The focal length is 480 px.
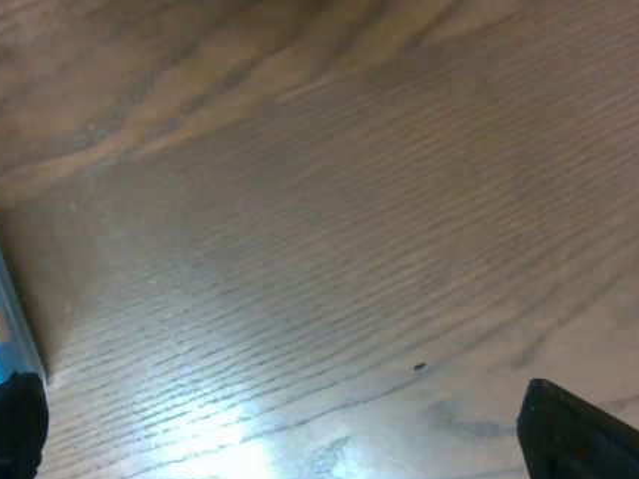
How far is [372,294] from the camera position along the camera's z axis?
0.839ft

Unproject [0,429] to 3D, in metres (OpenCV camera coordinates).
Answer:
(-0.054, 0.032, 0.077)

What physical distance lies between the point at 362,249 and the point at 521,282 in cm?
8.8

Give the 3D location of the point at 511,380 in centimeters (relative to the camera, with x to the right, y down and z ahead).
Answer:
(10.5, 7.8, 27.1)

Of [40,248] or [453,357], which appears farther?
[453,357]

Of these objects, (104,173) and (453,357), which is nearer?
(104,173)

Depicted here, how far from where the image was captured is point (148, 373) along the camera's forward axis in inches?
9.75

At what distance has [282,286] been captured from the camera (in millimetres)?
250

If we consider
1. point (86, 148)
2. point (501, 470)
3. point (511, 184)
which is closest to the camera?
point (86, 148)

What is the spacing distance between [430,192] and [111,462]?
22.4cm

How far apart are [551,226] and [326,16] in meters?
0.159

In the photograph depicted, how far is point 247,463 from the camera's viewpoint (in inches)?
10.26

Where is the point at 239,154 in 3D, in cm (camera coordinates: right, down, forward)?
(-4.0, -4.3, 23.8)

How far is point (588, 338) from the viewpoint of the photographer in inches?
10.75

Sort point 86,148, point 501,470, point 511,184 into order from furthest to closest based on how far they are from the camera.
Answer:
1. point 501,470
2. point 511,184
3. point 86,148

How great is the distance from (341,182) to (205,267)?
0.270ft

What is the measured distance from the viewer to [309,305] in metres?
0.253

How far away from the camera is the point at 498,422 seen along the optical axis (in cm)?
27.4

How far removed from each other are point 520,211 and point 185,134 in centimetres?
17.7

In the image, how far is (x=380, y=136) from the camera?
0.245 m

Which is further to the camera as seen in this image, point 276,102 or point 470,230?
point 470,230

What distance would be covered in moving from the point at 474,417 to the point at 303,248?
136mm

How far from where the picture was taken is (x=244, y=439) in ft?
0.848
